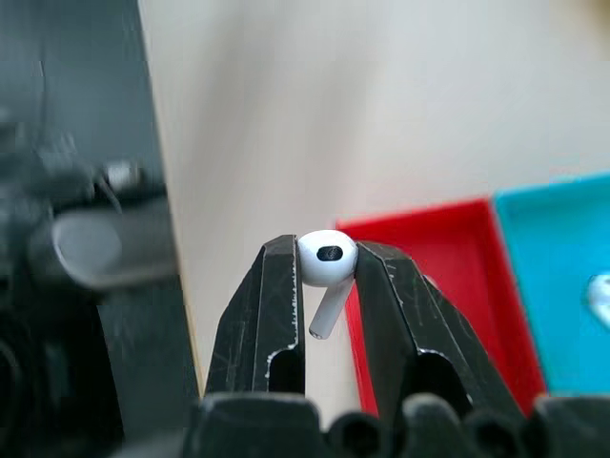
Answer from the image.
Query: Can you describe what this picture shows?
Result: A black gripper holds a white earbud above a pale tabletop, with a red tray and a blue tray to the right and a blurry dark floor area to the left.
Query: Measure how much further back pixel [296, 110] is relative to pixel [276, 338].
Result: By about 178 mm.
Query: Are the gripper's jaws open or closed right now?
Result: Closed on an object
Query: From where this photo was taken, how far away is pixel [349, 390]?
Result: 186 mm.
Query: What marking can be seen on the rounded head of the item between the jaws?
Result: A dark oval spot
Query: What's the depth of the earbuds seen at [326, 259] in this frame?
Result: 96 mm from the camera.
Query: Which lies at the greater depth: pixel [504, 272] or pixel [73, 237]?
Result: Probably pixel [73, 237].
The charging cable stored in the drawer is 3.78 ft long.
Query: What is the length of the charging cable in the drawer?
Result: The charging cable is 3.78 ft long.
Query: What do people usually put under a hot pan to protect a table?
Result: A trivet
